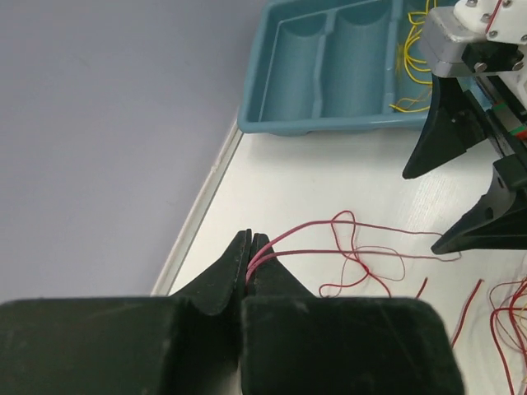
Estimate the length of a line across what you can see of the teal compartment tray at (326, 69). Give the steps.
True size ≈ 27.8 cm
Edge pixels: (248, 67), (403, 67)
Size in pixels = 403 - 248 = 155 px
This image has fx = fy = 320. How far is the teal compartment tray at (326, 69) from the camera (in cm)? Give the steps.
Depth = focal length · true size / size in pixels = 320 · 27.8 / 155 = 57.4 cm
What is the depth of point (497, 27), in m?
0.17
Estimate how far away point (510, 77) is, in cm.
19.7
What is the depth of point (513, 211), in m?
0.20
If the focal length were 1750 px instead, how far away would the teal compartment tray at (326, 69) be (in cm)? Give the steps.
Depth = focal length · true size / size in pixels = 1750 · 27.8 / 155 = 313.9 cm
